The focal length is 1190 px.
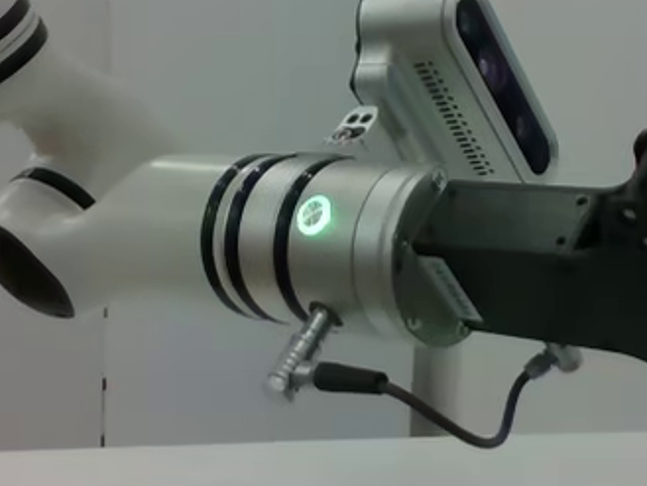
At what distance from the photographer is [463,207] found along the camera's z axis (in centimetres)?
35.3

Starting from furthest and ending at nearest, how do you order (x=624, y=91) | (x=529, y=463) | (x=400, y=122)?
1. (x=624, y=91)
2. (x=529, y=463)
3. (x=400, y=122)

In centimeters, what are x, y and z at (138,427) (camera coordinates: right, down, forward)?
(-21.0, 21.2, 137.9)

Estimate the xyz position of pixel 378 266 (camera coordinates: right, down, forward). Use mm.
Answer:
(16, 7, 350)

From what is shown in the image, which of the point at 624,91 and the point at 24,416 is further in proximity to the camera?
the point at 24,416

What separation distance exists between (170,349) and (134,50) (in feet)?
1.10

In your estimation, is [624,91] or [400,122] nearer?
[400,122]

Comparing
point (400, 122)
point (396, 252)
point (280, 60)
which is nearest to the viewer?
point (396, 252)

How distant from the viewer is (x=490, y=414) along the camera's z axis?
4.204 ft

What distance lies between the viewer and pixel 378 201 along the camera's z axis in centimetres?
35.9

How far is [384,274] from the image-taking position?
13.72 inches

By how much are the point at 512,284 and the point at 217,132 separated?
995 mm

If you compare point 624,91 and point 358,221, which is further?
point 624,91

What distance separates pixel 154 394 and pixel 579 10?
2.155 feet

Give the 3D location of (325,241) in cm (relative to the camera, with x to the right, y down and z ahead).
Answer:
(0.1, -0.1, 36.4)

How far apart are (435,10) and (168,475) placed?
329 millimetres

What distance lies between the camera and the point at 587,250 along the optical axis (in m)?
0.32

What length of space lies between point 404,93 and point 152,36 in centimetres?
90.8

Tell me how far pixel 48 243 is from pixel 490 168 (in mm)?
165

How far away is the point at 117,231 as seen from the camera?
42.7cm

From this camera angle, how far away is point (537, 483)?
684 mm

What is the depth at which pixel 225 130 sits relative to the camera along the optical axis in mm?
1312

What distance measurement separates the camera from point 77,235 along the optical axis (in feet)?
1.44
